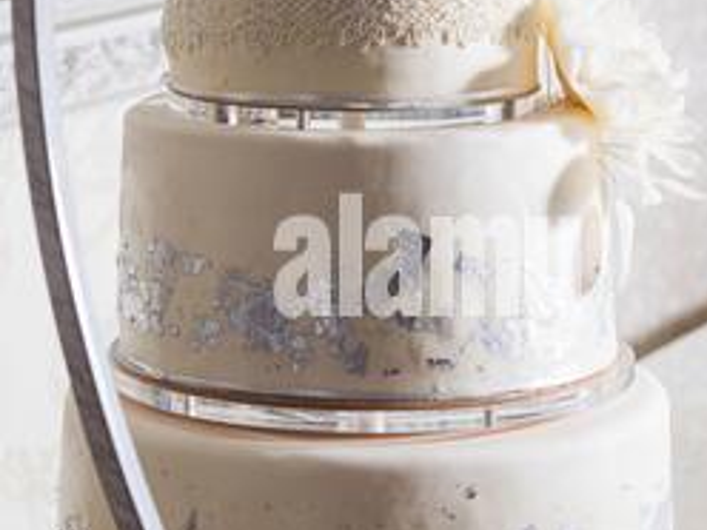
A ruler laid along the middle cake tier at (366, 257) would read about 0.25 m.
